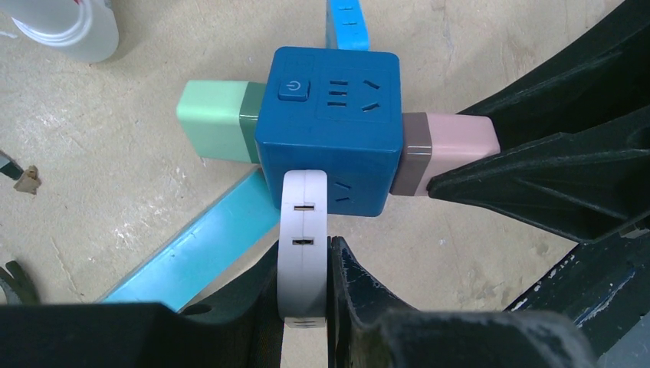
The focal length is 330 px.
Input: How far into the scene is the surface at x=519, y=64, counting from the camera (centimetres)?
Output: About 27.3 centimetres.
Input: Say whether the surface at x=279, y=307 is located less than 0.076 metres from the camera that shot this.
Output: No.
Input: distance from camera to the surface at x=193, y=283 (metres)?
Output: About 0.179 metres.
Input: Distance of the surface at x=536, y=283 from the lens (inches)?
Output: About 12.0 inches.
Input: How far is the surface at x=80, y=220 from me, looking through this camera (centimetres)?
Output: About 20.5 centimetres.
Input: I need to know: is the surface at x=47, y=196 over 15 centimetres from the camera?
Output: Yes.
